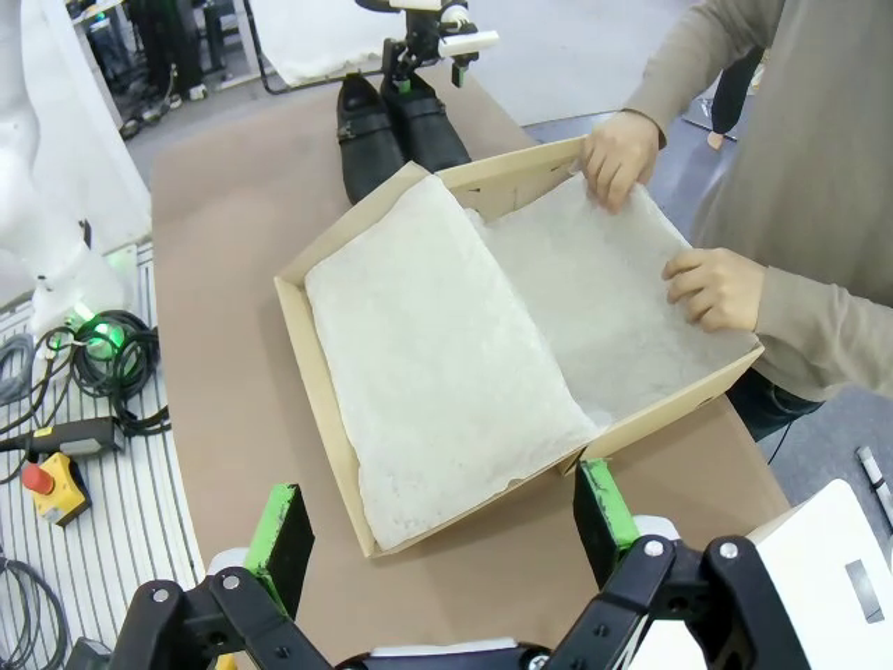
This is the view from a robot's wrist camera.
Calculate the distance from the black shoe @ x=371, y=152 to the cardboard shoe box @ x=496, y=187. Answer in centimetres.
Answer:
18.2 centimetres
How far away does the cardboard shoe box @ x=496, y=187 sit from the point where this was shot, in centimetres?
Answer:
58.4 centimetres
